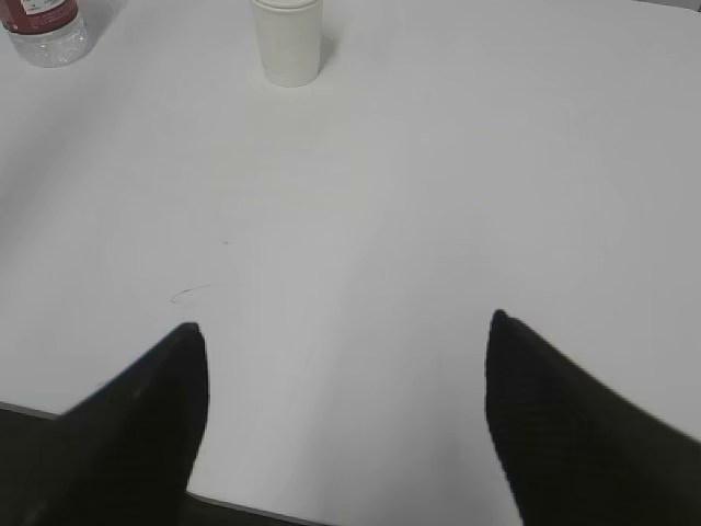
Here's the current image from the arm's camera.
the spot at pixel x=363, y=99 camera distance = 48.8 centimetres.
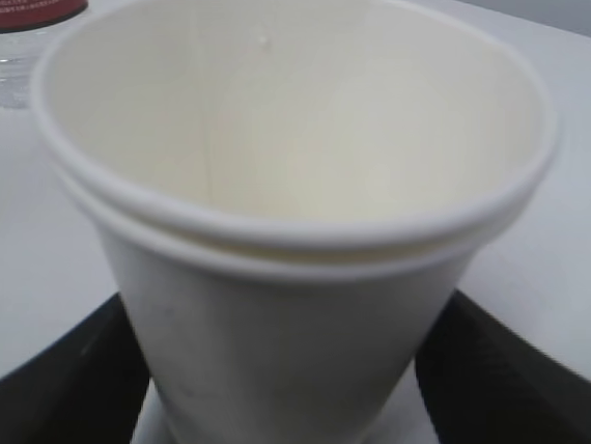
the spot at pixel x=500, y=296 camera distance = 15.6 centimetres.
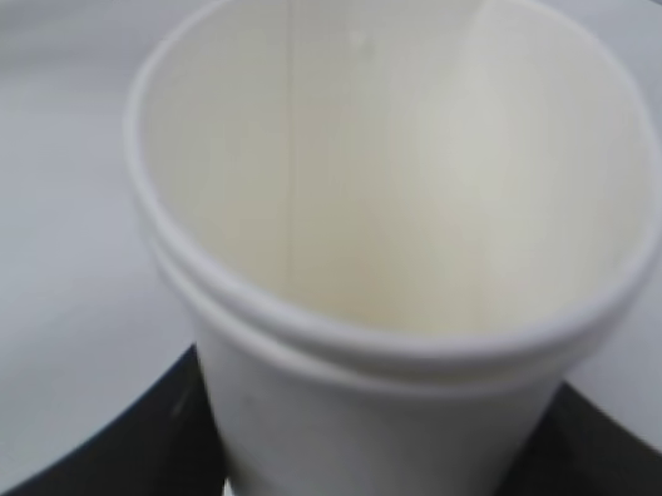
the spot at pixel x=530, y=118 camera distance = 9.5 centimetres.
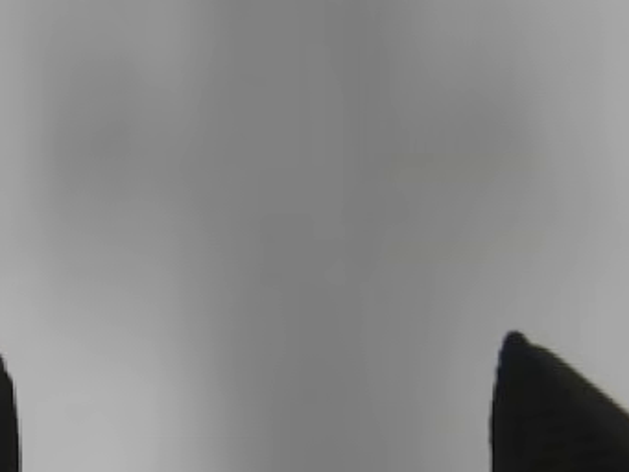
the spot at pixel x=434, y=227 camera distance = 21.0 centimetres.
